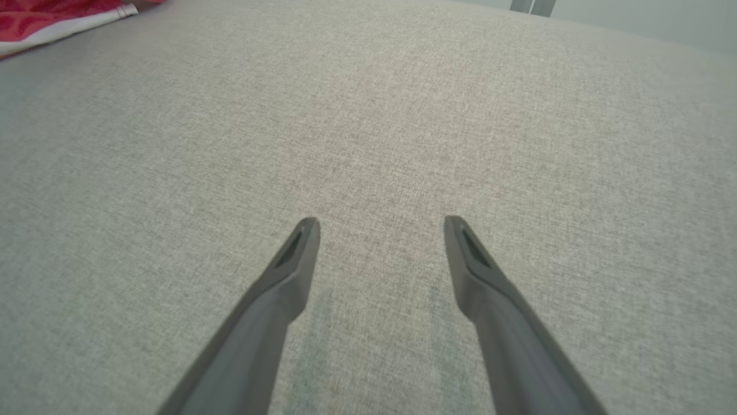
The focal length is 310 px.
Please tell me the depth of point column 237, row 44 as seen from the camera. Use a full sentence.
The range from the camera to point column 237, row 44 is 25.9 centimetres.
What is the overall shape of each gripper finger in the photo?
Each finger is long and narrow, tapering towards its tip.
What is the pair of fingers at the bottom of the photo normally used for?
They are normally used for gripping and picking up objects.
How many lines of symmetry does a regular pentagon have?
A regular pentagon has five lines of symmetry.
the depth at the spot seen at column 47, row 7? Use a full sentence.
The photo places the spot seen at column 47, row 7 at a depth of 30.2 centimetres.
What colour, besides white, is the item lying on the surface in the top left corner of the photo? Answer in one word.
Red
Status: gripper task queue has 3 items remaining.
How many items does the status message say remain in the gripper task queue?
The status message says 3 items remain.
